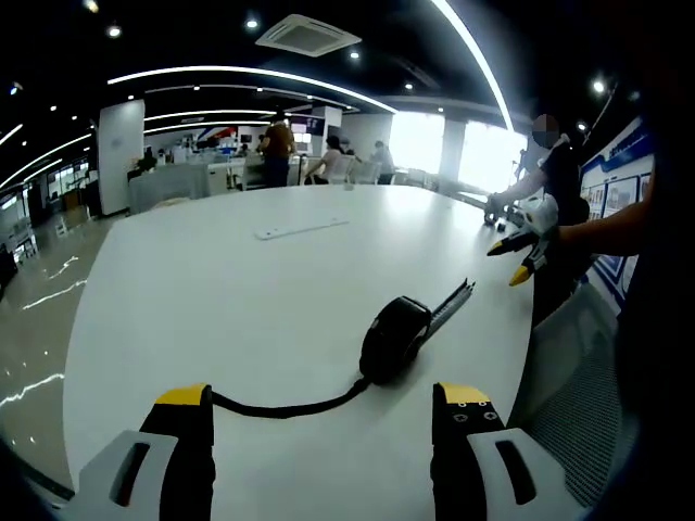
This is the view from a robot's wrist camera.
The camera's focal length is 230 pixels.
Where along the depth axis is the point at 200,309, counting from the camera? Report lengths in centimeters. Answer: Roughly 29.7 centimeters.
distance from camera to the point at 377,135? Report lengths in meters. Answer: It's roughly 5.613 meters from the lens.
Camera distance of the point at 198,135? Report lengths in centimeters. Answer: The point at 198,135 sits about 446.9 centimeters away.
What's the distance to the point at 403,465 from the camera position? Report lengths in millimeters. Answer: 150 millimeters.
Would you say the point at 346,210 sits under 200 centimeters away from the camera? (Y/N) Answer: Y
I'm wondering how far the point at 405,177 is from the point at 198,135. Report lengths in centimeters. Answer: I get 554.7 centimeters.
